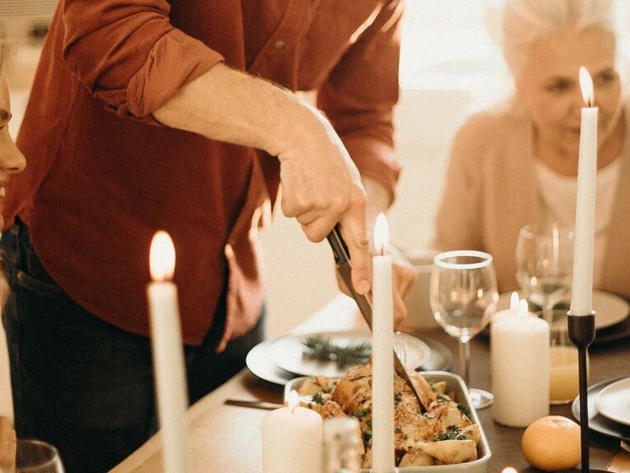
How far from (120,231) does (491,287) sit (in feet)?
1.91

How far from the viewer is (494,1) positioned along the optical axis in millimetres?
2982

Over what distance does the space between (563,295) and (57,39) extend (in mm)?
886

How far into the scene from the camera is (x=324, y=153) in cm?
110

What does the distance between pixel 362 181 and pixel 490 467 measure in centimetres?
62

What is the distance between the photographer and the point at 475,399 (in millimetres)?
1314

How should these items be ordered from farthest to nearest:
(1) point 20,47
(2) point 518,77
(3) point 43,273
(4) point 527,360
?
(1) point 20,47, (2) point 518,77, (3) point 43,273, (4) point 527,360

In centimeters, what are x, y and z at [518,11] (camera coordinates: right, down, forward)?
(47, -52, 221)

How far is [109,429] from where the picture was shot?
1484mm

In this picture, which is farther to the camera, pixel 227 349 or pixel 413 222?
pixel 413 222

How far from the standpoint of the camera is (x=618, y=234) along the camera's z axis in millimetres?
2289

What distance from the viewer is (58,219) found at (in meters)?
1.49

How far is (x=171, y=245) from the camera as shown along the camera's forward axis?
536mm

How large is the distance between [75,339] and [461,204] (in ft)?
3.97

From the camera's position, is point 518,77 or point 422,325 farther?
point 518,77

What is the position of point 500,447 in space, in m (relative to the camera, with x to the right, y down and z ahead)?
(0.23, 0.26, 1.17)

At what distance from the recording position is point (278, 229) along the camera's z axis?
344cm

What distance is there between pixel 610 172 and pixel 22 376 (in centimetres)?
146

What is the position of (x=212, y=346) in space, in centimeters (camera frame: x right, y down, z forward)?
(-17, 18, 158)

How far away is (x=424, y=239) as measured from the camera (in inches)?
135

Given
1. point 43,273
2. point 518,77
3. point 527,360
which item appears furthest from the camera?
point 518,77

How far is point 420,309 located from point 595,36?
0.88 meters

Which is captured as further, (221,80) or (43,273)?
(43,273)
